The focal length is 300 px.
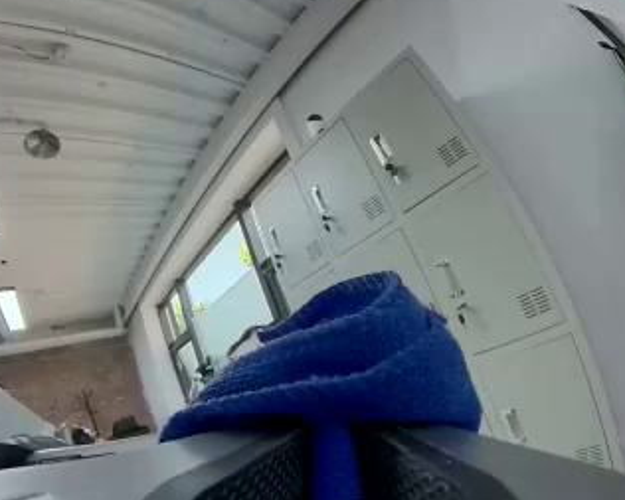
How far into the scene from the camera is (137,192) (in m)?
2.469

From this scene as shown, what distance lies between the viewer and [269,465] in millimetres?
71

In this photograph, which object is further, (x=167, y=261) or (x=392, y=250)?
(x=167, y=261)

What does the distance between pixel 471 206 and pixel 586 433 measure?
675 mm

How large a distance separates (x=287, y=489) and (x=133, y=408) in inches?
219.40

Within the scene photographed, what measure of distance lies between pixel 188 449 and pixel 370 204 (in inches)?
36.25

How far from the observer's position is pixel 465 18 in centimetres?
106.7

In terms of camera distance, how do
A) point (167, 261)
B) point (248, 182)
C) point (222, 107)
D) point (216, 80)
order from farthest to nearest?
point (167, 261) → point (248, 182) → point (222, 107) → point (216, 80)

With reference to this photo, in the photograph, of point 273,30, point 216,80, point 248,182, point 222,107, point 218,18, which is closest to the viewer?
point 218,18

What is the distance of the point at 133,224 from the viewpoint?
283.7 centimetres

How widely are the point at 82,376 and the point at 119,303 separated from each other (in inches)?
51.84

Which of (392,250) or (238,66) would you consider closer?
(392,250)

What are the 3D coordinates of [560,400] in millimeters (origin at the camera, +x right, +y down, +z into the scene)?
(617, 377, 555)

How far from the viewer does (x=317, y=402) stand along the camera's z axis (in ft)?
0.282

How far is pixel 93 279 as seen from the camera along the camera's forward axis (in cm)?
337.4

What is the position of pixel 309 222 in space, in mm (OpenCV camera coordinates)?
(-12, -105, 1129)

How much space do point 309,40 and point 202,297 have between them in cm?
286.1

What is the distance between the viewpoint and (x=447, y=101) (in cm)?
74.8

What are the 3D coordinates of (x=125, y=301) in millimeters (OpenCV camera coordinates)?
(-2947, 788, 4284)

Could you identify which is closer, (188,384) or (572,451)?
(572,451)

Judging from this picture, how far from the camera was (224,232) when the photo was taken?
9.901 ft

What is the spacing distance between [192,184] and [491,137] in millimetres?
2273

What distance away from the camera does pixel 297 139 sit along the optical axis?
1.797 metres
